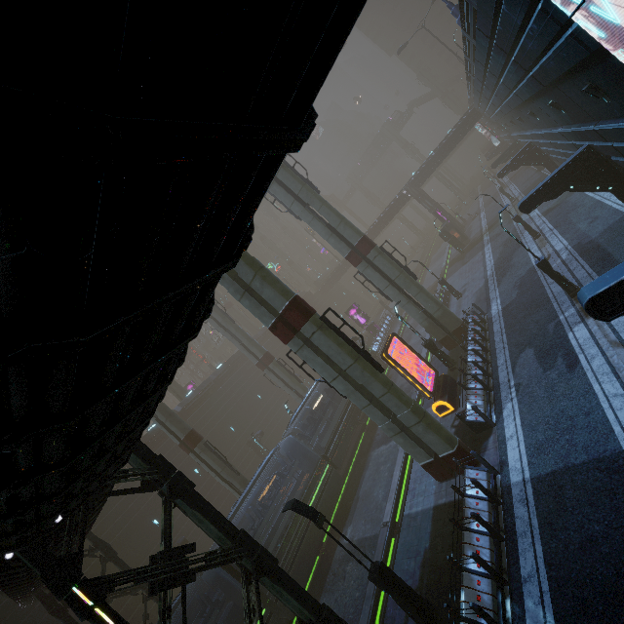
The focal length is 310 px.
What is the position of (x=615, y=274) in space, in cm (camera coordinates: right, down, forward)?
(637, -79, 654)

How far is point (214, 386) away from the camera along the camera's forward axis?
133 ft

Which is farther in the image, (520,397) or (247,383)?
(247,383)

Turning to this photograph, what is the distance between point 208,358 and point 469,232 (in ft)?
180

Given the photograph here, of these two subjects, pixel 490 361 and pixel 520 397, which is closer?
pixel 520 397

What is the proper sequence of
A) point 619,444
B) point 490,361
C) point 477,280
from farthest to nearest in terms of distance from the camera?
point 477,280
point 490,361
point 619,444

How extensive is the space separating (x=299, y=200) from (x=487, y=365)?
1574cm

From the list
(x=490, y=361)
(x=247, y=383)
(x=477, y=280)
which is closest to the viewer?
(x=490, y=361)

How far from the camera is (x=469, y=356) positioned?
60.0 feet

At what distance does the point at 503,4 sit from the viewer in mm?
8570

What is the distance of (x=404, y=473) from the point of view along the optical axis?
17.8 m

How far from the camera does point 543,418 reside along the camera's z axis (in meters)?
11.8

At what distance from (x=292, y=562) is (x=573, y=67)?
77.3ft

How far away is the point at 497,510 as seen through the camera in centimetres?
1054

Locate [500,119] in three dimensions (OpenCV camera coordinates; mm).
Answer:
(20635, -21062, 34125)

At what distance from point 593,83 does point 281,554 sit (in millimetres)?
23457

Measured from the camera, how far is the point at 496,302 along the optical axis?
22.2 meters

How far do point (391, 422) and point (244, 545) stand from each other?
7470 mm

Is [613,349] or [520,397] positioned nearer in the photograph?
[613,349]

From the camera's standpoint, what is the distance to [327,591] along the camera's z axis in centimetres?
1642

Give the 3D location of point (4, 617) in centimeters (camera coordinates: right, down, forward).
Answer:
(-2118, 2105, 2148)

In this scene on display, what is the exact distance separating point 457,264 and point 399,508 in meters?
30.8

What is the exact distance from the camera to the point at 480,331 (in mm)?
20266
